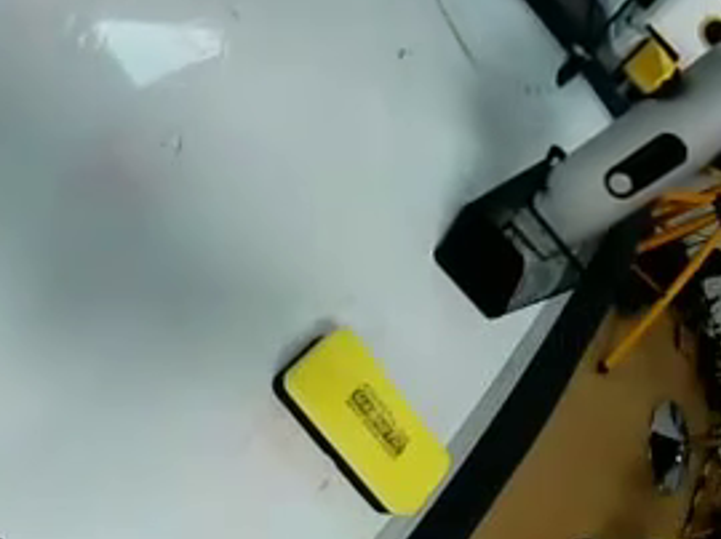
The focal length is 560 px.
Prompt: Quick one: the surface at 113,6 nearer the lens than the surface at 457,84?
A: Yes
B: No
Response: A

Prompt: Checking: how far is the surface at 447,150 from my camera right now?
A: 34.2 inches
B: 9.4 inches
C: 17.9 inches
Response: C

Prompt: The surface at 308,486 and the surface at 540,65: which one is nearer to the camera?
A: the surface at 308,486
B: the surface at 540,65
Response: A

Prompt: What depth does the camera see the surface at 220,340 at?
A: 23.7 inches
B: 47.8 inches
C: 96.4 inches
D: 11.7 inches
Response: D

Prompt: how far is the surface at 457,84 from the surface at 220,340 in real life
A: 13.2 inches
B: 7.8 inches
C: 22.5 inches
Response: A

